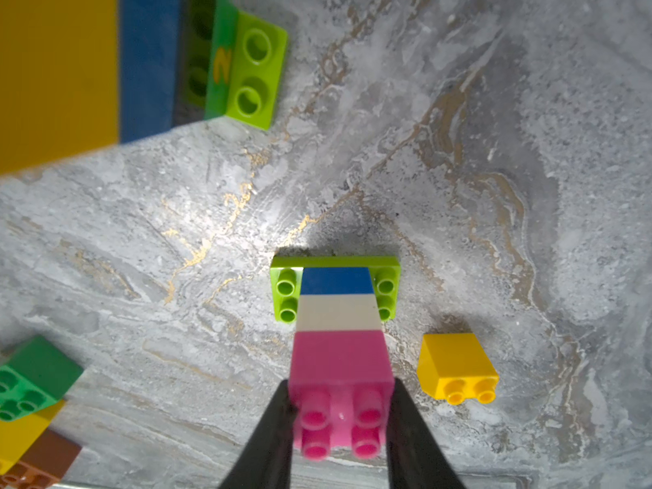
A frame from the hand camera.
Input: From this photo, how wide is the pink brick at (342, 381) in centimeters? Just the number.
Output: 2.9
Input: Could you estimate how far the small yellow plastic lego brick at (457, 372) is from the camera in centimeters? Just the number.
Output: 14.0
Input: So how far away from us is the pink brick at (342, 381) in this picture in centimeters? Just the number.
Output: 7.8
